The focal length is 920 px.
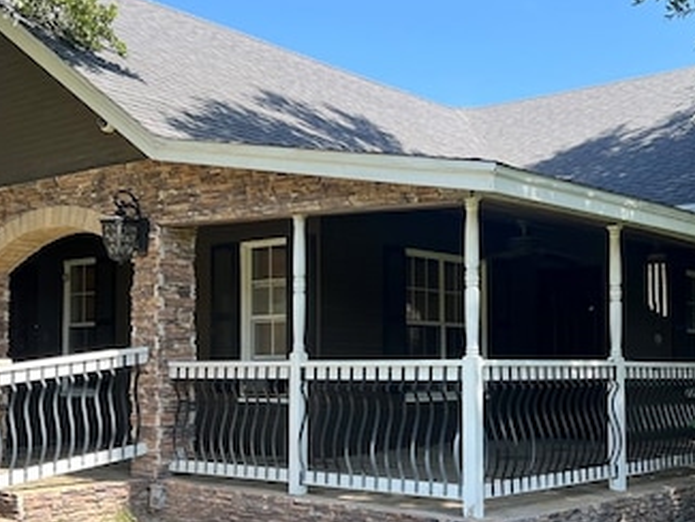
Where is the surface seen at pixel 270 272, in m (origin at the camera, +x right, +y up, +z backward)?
(-0.82, -0.13, -9.87)

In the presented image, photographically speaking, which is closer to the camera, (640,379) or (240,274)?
(640,379)

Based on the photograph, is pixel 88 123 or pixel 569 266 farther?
pixel 569 266

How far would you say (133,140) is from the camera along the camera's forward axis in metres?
8.34

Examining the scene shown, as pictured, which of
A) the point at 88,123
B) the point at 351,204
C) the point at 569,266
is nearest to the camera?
the point at 351,204

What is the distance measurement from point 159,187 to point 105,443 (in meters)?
3.18

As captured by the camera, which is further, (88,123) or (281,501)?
(88,123)

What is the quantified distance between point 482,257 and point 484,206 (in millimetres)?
3023

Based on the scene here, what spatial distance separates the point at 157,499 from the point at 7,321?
3517 mm

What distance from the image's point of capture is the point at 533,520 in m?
6.73

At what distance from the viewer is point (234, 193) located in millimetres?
8264

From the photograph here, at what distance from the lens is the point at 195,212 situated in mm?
8535

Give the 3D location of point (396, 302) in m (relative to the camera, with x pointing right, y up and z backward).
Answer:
(0.55, -0.47, -10.19)

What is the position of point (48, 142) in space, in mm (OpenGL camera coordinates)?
(-3186, 1252, -9945)

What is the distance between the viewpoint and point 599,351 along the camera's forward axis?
12.2 metres

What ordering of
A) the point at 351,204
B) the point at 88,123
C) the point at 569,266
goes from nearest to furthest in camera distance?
the point at 351,204 < the point at 88,123 < the point at 569,266

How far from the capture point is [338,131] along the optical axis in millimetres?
10967

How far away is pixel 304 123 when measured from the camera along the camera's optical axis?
1068 cm

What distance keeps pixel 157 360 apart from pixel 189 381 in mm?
366

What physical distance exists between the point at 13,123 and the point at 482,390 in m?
6.43

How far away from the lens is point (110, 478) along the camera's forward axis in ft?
28.9

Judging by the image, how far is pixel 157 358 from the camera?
8713mm

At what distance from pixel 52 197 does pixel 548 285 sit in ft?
21.1
